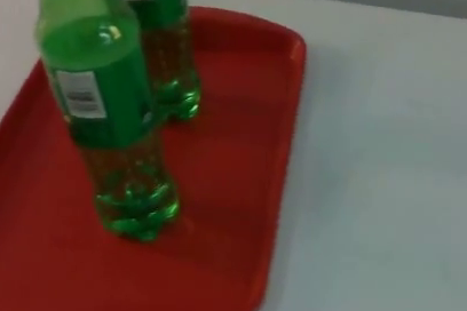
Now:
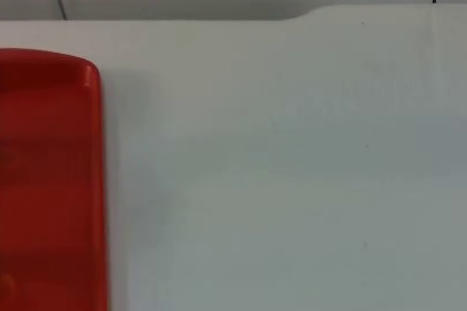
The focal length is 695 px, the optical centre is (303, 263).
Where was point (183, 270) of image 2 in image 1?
[344, 248]
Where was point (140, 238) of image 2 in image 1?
[310, 209]
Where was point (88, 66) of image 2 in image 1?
[298, 41]
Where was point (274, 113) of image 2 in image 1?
[465, 115]
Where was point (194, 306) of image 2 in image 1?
[346, 285]
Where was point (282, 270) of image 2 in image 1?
[439, 270]
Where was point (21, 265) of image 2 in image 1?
[201, 211]
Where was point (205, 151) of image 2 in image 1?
[389, 139]
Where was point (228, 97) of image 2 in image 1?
[423, 91]
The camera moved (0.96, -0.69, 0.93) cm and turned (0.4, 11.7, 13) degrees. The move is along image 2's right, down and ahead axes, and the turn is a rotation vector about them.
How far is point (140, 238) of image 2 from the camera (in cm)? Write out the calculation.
In image 1: (310, 209)
Lens distortion: small
Without the rotation = (310, 209) rotated by (-0.4, -11.7, -13) degrees = (155, 229)
Shift in x = 155 − 140 = 15 px
Pixels from centre = 155 − 303 = -148 px
Depth = (focal length × move right − pixels from centre × move ahead) ÷ shift = (695 × 0.96 − (-148) × 0.93) ÷ 15 = (667.2 − (-137.64)) ÷ 15 = 804.84 ÷ 15 = 53.7 cm
